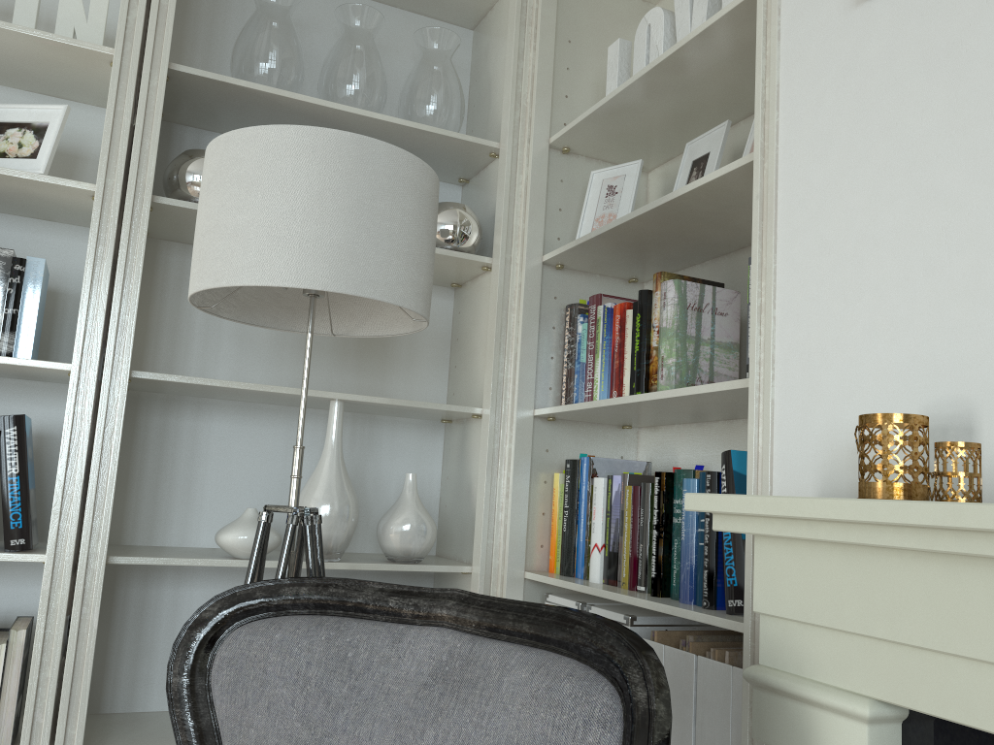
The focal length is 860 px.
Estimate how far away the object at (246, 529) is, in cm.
202.9
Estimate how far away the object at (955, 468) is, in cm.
92.3
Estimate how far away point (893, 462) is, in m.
0.986
